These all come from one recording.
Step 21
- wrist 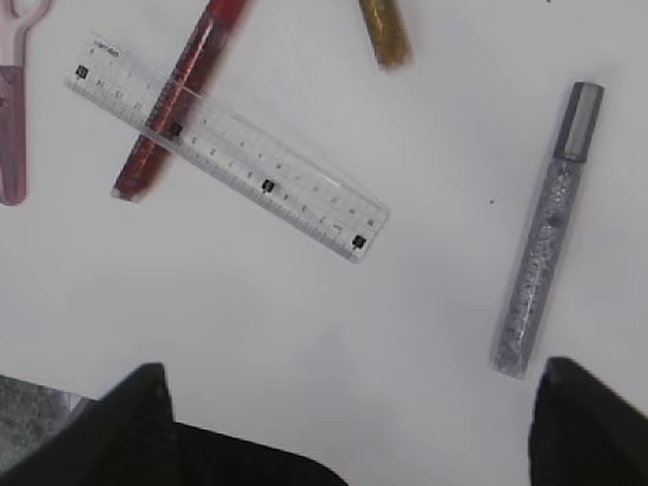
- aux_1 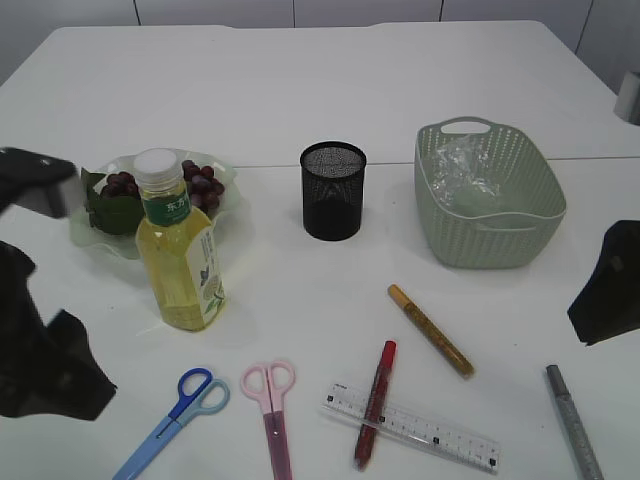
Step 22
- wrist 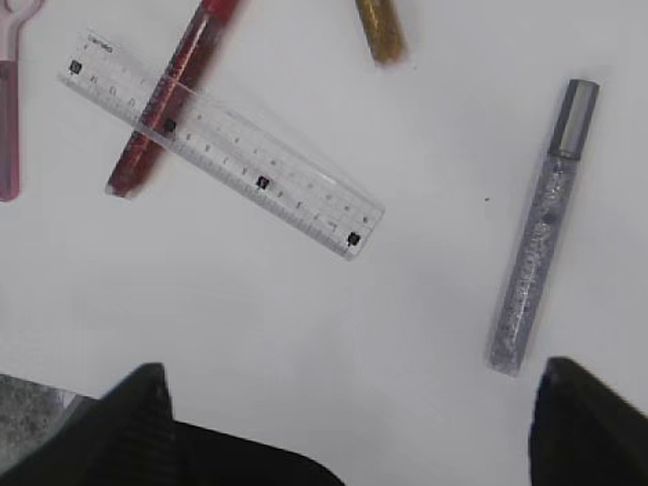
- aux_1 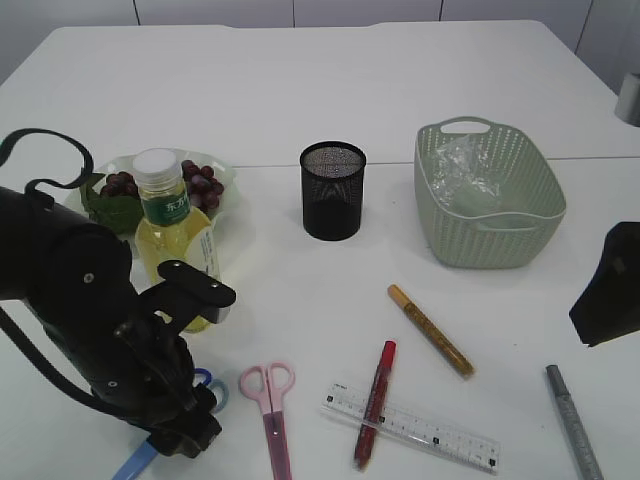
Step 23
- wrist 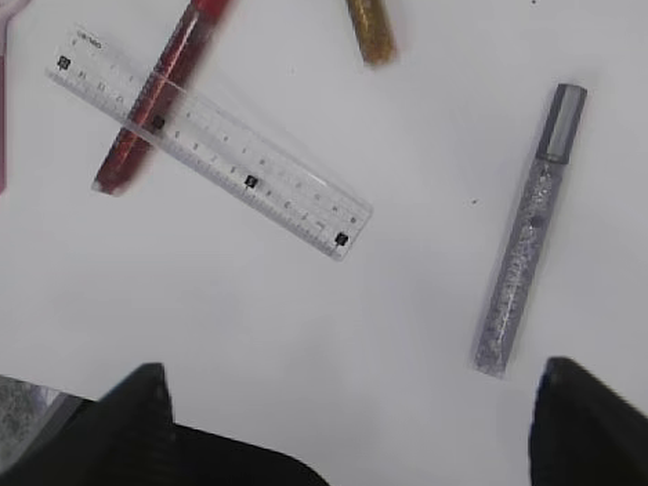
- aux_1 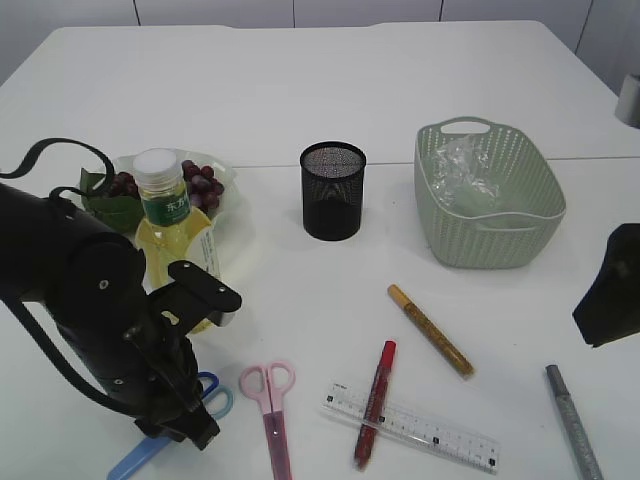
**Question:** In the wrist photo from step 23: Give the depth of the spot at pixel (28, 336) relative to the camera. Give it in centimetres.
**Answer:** That's 35.9 cm.

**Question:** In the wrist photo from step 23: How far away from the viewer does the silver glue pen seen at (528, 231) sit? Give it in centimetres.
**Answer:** The silver glue pen seen at (528, 231) sits about 28.5 cm away.

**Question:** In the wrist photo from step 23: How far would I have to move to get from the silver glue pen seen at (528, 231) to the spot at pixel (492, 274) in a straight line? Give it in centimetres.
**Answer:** It comes to 2.8 cm.

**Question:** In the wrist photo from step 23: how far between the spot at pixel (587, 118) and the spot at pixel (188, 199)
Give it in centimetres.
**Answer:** Straight line: 18.6 cm.

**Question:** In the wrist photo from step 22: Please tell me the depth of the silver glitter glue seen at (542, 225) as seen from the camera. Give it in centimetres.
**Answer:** 28.3 cm.

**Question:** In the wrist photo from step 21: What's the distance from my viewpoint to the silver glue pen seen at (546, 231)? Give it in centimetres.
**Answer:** The silver glue pen seen at (546, 231) sits about 28.3 cm away.

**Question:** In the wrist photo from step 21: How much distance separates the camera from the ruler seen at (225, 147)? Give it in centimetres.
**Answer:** 31.7 cm or so.

